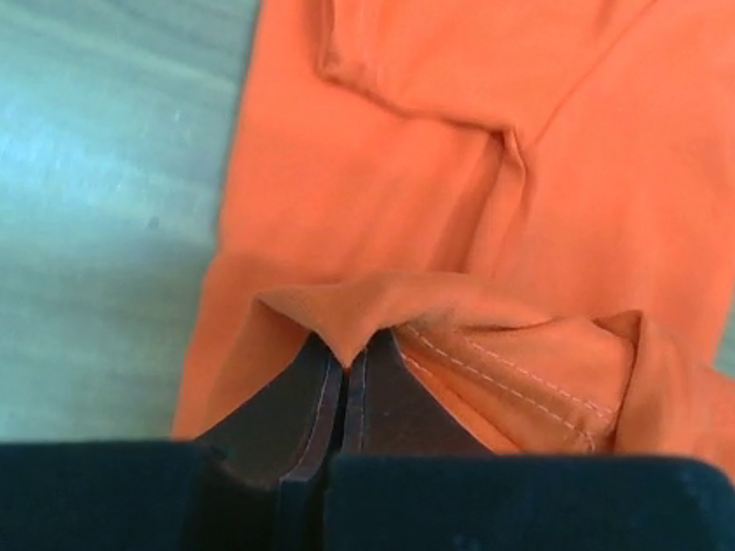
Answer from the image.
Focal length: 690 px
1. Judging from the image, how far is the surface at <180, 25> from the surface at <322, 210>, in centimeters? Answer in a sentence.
Taking depth into account, the surface at <180, 25> and the surface at <322, 210> are 7.5 cm apart.
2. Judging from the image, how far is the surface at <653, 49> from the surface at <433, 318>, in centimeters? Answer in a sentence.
Taking depth into account, the surface at <653, 49> and the surface at <433, 318> are 17.1 cm apart.
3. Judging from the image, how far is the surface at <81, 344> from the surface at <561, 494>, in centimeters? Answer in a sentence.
Taking depth into account, the surface at <81, 344> and the surface at <561, 494> are 20.8 cm apart.
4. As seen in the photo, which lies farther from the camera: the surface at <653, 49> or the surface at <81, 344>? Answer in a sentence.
Comparing the surface at <653, 49> with the surface at <81, 344>, the object at greater depth is the surface at <653, 49>.
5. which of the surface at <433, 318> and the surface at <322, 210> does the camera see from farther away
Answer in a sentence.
Between the surface at <433, 318> and the surface at <322, 210>, the object deeper in the scene is the surface at <322, 210>.
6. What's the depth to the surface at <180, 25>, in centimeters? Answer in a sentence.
From the viewpoint of this photo, the surface at <180, 25> is 21.7 cm away.
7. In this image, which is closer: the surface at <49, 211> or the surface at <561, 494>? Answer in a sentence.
Between the surface at <561, 494> and the surface at <49, 211>, the nearer to the camera turns out to be the surface at <561, 494>.
